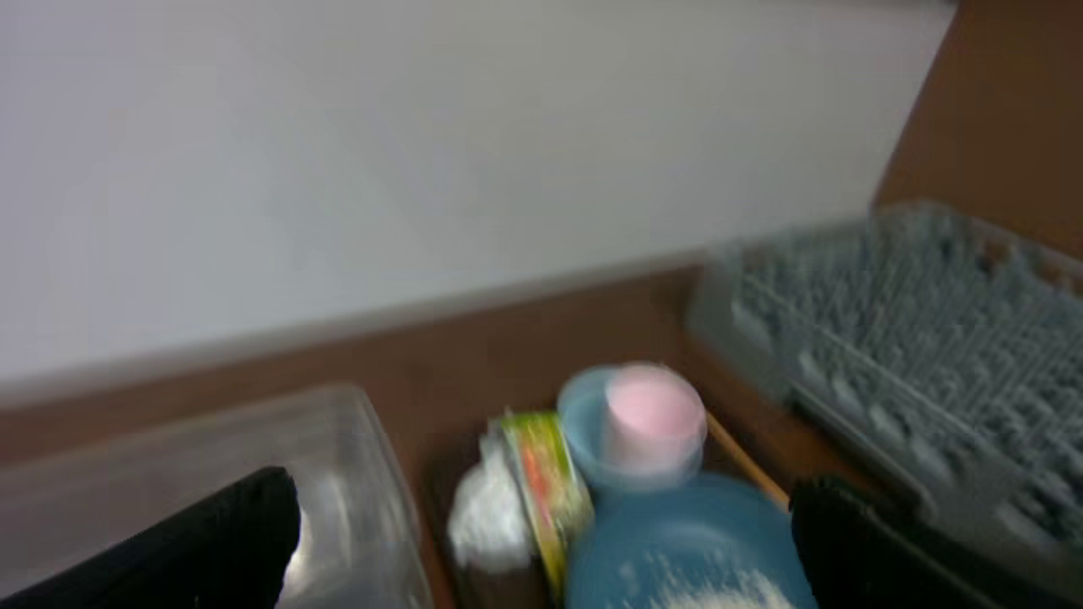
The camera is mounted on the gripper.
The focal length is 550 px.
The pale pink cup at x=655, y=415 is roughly 3.0 inches across.
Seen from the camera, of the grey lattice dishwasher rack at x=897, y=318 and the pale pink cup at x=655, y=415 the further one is the grey lattice dishwasher rack.
